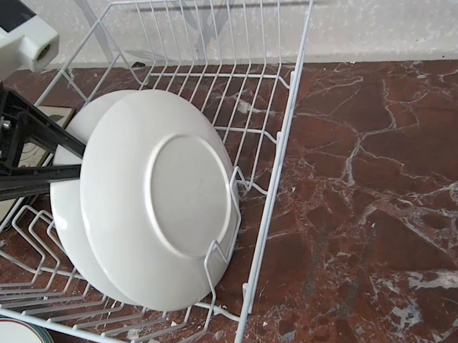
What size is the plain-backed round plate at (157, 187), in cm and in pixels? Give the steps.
Actual size ≈ 18.7 cm
Edges: (143, 90), (174, 309)
Size in the image = √((174 - 143)² + (309 - 90)²) = 221 px
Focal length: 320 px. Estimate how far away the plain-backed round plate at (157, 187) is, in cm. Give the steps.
Depth = focal length × actual size / size in the image = 320 × 18.7 / 221 = 27.1 cm
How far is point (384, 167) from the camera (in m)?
0.407
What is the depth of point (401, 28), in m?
0.510
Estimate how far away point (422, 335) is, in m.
0.303
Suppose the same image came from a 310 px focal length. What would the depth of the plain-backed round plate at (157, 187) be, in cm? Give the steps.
Depth = focal length × actual size / size in the image = 310 × 18.7 / 221 = 26.2 cm
